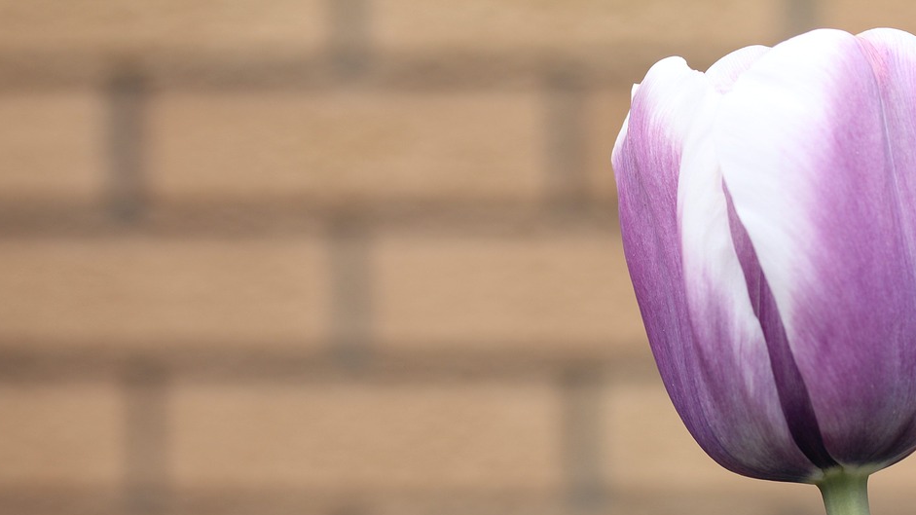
Along the viewing direction, how far away is the purple and white petal @ x=856, y=229? (in cm) Number only. Answer: 28
Tell me the distance from the viewpoint to the tulip @ x=815, y=245. (in cm) Number only. Answer: 28
